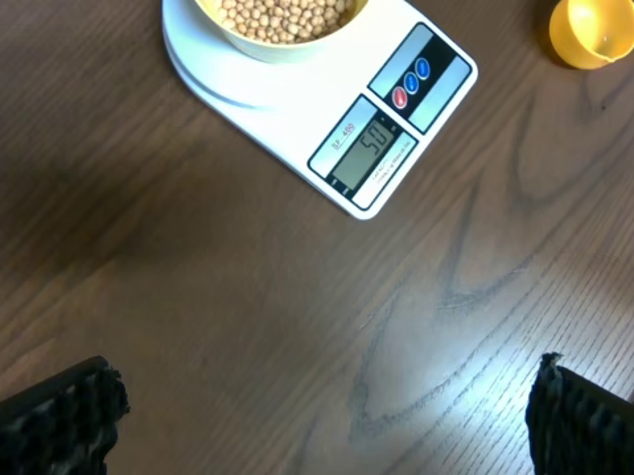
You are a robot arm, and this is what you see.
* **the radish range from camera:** Not visible.
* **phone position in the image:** No phone in this image.
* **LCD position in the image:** x=366, y=152
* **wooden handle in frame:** NO.
